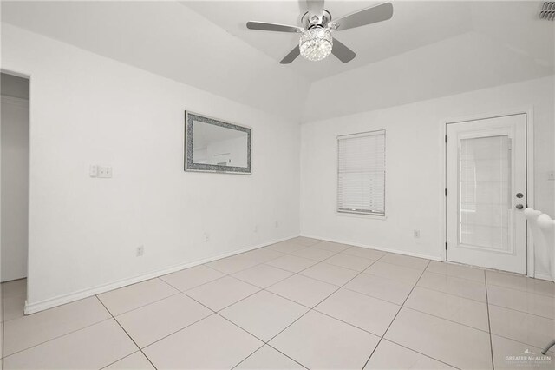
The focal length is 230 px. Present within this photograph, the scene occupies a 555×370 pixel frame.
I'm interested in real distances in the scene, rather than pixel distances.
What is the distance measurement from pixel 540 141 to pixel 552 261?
2.35 meters

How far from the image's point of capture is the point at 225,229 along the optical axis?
3.62 metres

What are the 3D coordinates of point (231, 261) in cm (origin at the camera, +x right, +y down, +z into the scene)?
(-68, 115, 338)

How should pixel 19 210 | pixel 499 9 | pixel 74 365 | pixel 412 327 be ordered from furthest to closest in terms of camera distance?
pixel 19 210 → pixel 499 9 → pixel 412 327 → pixel 74 365

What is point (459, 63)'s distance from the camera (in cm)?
298

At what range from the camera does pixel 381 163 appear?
4094mm

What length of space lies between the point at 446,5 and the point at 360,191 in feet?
9.32

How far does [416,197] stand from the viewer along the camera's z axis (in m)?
3.71

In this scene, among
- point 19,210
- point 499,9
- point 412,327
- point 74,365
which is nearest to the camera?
point 74,365

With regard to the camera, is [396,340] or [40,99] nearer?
[396,340]

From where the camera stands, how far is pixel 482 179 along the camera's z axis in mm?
3215

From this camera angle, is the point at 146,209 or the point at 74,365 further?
the point at 146,209

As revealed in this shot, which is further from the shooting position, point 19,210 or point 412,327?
point 19,210

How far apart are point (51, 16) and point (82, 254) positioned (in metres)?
2.20

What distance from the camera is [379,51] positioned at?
304 centimetres

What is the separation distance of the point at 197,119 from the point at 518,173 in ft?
14.3

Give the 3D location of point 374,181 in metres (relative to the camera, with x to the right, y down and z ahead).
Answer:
(1.79, -0.06, 4.20)

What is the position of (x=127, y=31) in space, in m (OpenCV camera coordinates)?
(-1.54, -1.57, 2.31)

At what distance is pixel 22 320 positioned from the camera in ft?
6.20

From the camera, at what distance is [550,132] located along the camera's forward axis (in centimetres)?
278

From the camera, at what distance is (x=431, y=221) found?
357 cm

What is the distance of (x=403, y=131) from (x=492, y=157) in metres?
1.22

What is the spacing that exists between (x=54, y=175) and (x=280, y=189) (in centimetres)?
332
